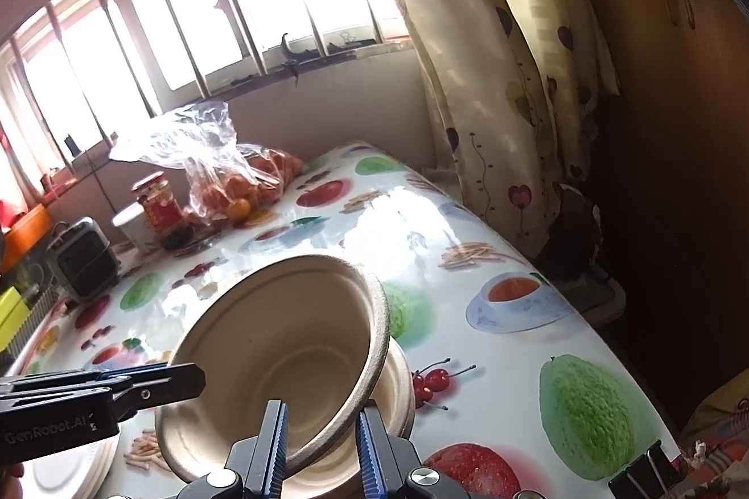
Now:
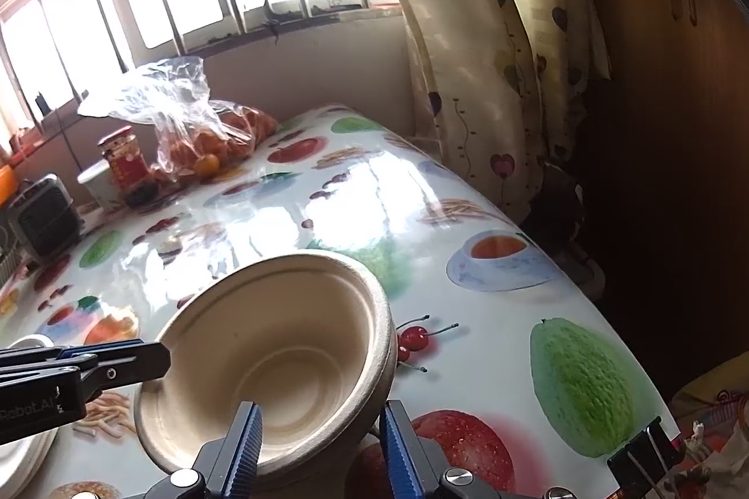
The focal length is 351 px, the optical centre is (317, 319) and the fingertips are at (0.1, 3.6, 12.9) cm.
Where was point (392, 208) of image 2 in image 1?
[416, 252]
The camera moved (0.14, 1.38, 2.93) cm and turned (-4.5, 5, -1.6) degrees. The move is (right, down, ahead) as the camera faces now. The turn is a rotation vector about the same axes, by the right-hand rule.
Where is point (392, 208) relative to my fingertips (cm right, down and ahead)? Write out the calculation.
In image 1: (416, 252)
Lens distortion: too large to triangulate
Depth by eye ≈ 31.2 cm
Right of the camera ≈ 7.1 cm
Down from the camera ≈ -10.4 cm
Offset = (right, down, depth) - fingertips = (7.1, -10.4, 31.2) - (0.1, 3.6, 12.9) = (7.0, -14.0, 18.3) cm
Is that point where the fingertips would close? no
